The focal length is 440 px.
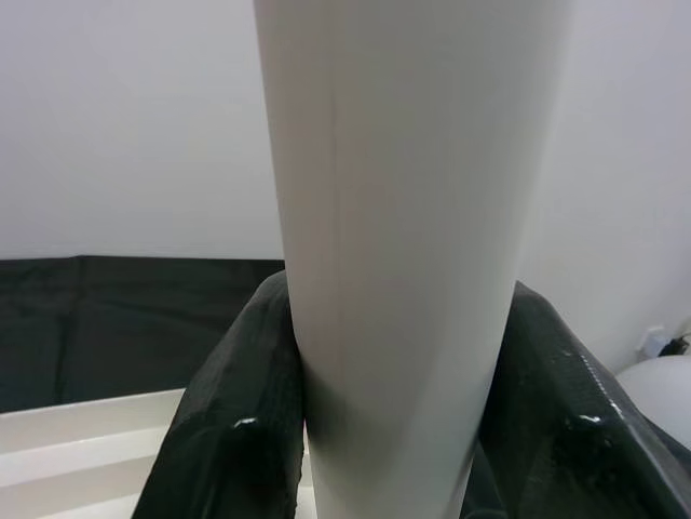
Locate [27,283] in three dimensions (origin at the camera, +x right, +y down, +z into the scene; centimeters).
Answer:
(-32.7, 2.3, 44.2)

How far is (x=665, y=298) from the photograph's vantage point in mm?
906

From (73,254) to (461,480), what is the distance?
48.3cm

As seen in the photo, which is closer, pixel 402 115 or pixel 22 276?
pixel 402 115

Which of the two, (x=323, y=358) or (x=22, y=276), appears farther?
(x=22, y=276)

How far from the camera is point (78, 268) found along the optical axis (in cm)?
46.6

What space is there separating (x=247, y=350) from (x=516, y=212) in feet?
0.133

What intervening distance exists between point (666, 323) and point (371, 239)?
1.141 metres

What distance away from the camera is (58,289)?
446 mm

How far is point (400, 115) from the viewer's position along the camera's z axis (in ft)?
0.178

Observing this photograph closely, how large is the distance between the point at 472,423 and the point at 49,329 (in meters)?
0.459

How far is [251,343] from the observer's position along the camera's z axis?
63 millimetres

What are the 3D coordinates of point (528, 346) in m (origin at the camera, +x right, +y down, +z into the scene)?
(0.026, 0.012, 0.064)

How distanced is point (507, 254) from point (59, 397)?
409 millimetres

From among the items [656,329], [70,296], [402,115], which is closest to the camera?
[402,115]

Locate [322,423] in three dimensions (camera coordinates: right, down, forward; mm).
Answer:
(-5, 27, 74)

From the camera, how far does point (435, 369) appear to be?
0.202 feet

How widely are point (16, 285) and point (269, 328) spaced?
1.615 ft

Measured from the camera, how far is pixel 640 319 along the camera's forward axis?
0.901m

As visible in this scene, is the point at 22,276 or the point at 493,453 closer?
the point at 493,453

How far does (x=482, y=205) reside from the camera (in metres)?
0.054

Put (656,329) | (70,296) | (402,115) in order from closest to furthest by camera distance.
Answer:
(402,115), (70,296), (656,329)

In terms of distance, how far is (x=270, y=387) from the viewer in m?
0.058
